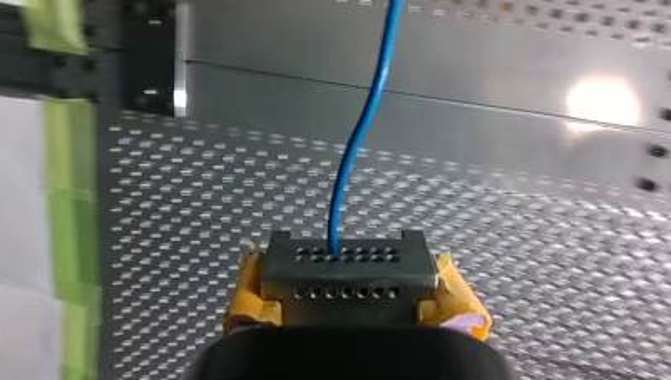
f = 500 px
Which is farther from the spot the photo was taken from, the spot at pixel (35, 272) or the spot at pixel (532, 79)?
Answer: The spot at pixel (35, 272)
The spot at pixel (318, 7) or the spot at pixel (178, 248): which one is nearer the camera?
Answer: The spot at pixel (318, 7)
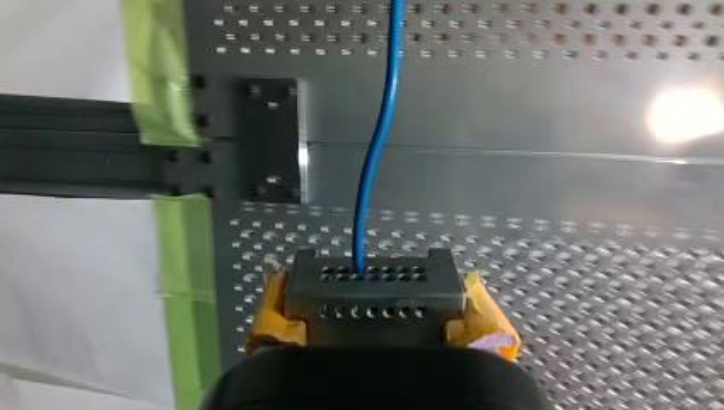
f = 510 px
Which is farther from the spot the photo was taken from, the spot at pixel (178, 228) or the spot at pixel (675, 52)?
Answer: The spot at pixel (178, 228)
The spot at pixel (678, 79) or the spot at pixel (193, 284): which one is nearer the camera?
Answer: The spot at pixel (678, 79)
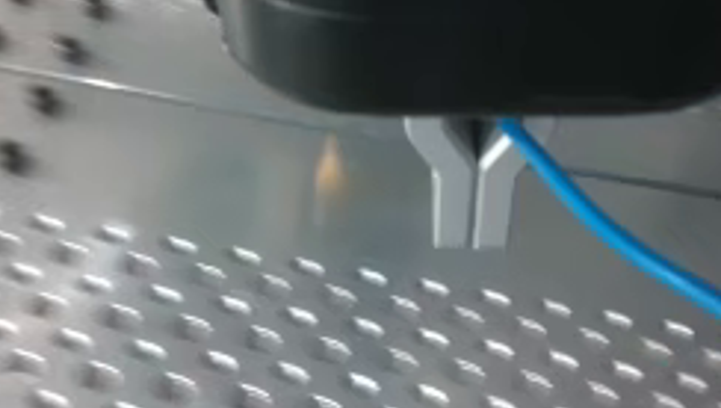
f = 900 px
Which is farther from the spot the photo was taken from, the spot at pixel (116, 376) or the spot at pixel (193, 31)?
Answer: The spot at pixel (193, 31)
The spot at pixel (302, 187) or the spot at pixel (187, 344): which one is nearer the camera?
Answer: The spot at pixel (187, 344)
